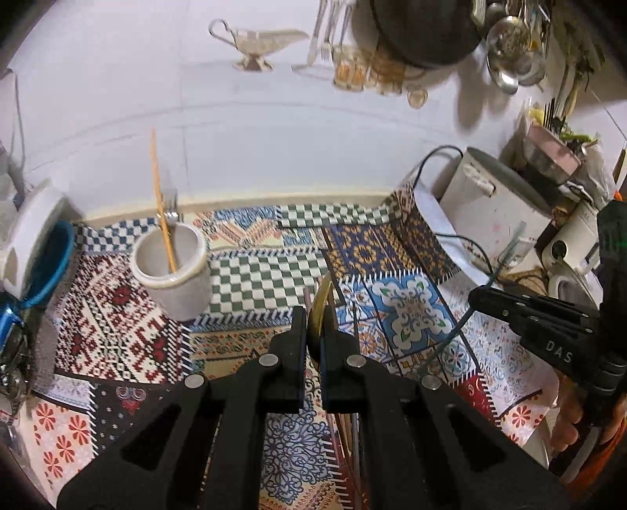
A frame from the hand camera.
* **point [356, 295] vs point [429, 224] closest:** Point [356, 295]
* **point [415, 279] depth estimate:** 38.9 cm
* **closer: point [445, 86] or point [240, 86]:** Point [240, 86]
